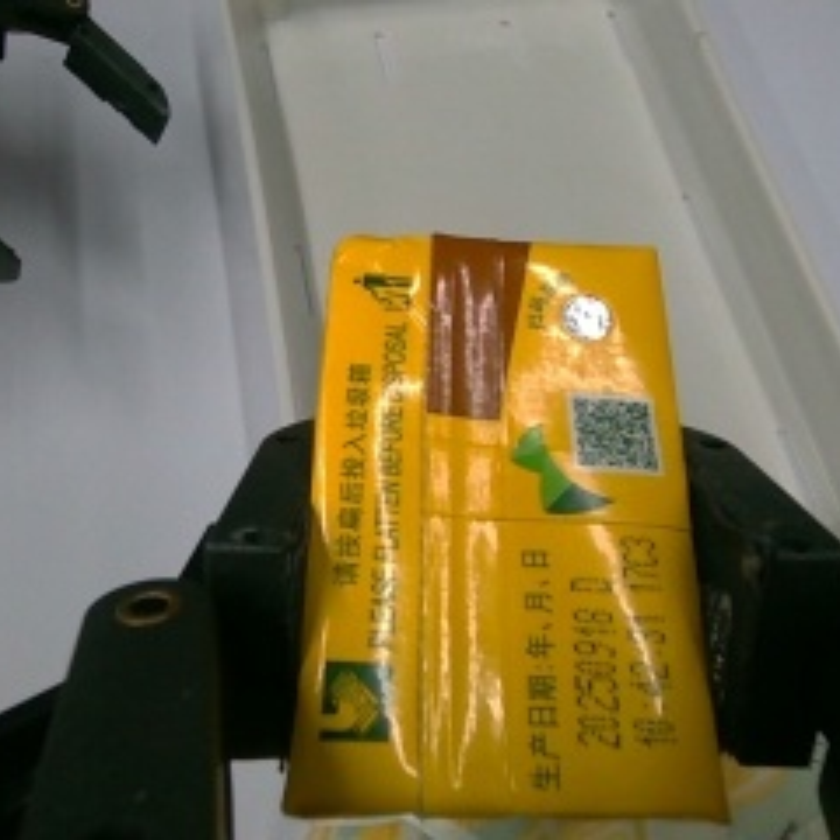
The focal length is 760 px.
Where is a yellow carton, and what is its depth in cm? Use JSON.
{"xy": [502, 680], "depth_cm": 6.8}
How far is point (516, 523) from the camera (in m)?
0.073
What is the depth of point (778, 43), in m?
0.388
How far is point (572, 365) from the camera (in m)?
0.080
